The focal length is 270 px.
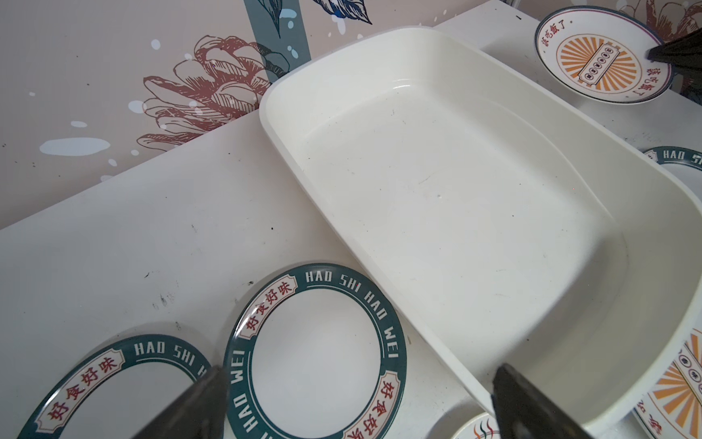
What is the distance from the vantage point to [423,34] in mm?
426

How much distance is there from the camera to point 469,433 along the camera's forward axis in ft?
0.793

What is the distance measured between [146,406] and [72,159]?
0.325 meters

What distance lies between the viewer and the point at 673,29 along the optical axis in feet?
1.616

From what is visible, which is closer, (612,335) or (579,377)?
(579,377)

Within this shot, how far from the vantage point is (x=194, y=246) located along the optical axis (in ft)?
1.157

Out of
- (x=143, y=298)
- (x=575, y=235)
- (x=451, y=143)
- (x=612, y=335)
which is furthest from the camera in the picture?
(x=451, y=143)

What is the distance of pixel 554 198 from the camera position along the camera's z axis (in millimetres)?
370

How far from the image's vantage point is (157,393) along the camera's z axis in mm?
271

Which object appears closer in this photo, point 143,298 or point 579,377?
point 579,377

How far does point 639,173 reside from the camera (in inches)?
11.85

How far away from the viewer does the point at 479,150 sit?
414 mm

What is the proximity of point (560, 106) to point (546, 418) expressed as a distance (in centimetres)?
39.2

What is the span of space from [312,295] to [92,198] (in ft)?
1.124

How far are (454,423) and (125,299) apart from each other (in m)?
0.377

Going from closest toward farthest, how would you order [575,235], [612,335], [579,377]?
[579,377] < [612,335] < [575,235]

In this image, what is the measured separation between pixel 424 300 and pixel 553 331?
141 millimetres

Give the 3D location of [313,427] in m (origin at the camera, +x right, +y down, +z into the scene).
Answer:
(-0.034, 0.181, 0.254)

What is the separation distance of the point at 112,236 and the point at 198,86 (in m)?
0.229

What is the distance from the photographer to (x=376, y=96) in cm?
46.7

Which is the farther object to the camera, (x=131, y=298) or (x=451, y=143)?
(x=451, y=143)

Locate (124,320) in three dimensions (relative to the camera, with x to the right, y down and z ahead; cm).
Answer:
(-25.1, 10.4, 31.0)

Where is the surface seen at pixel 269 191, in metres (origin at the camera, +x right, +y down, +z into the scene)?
(-0.114, -0.037, 0.389)
